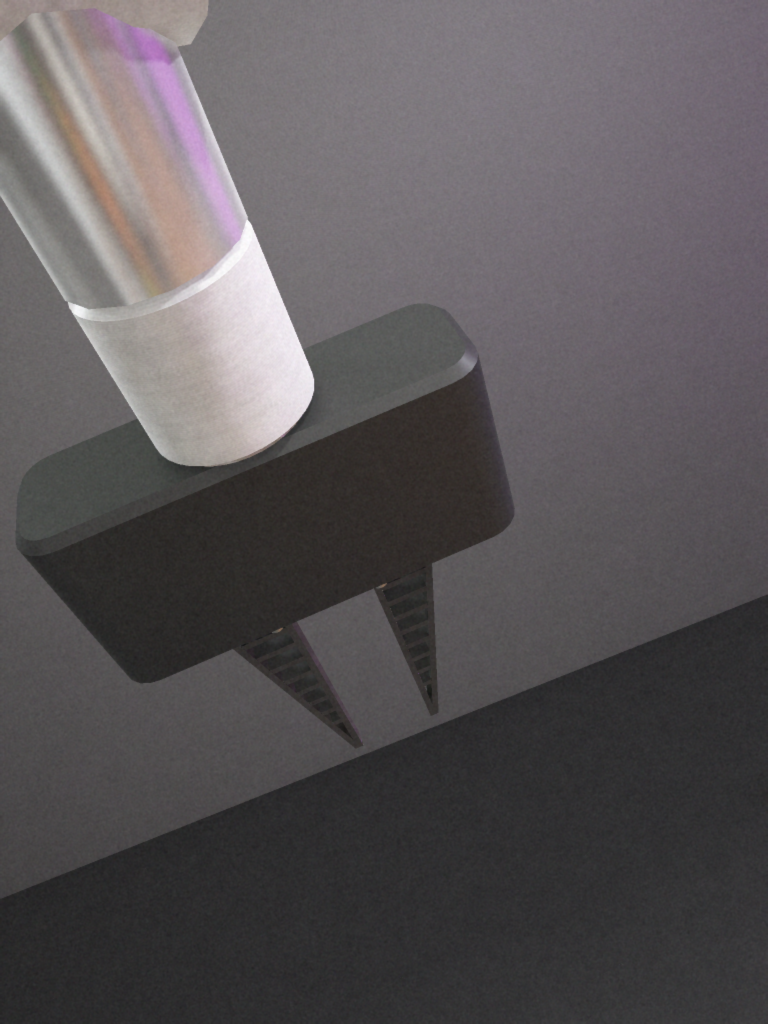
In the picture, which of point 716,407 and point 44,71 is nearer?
point 44,71

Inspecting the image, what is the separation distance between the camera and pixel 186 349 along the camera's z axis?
183mm

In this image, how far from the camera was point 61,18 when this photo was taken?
0.140m

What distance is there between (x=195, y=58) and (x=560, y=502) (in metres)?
1.364

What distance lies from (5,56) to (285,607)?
5.93 inches

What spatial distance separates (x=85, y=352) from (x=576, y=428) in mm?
1222

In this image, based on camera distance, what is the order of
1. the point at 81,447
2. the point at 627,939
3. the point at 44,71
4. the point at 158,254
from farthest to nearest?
the point at 627,939 → the point at 81,447 → the point at 158,254 → the point at 44,71

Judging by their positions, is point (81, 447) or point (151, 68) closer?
point (151, 68)

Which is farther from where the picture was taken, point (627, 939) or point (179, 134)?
point (627, 939)

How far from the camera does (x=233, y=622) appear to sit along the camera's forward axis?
0.243 metres

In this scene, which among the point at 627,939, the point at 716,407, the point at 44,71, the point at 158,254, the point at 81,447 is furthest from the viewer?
the point at 716,407

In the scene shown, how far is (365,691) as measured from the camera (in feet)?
7.275

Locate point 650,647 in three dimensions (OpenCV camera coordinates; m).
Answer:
(0.731, 0.371, 2.321)

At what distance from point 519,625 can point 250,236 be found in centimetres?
215.1

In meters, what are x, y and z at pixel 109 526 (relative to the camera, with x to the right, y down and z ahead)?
(-0.068, 0.004, 0.209)

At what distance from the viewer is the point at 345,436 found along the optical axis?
0.213 meters

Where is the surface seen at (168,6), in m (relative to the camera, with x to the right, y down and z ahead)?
(-0.038, -0.089, 0.149)

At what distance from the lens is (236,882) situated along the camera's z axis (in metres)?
1.884

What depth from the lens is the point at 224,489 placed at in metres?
0.212

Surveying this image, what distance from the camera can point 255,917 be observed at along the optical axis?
5.739ft

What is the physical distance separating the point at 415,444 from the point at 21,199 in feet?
0.349

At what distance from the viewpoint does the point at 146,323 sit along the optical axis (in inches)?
6.99

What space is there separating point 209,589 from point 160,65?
129 millimetres
